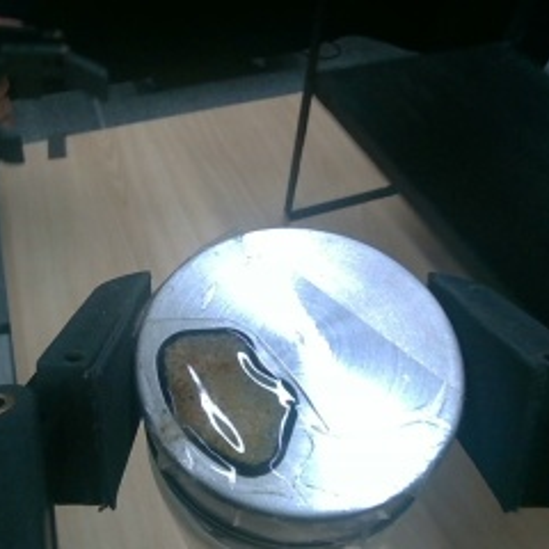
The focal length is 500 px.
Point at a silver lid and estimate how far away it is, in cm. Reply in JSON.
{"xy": [300, 369], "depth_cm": 8.2}
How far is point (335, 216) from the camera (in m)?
0.651
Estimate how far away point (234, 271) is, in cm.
9.3
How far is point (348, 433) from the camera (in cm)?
7.5
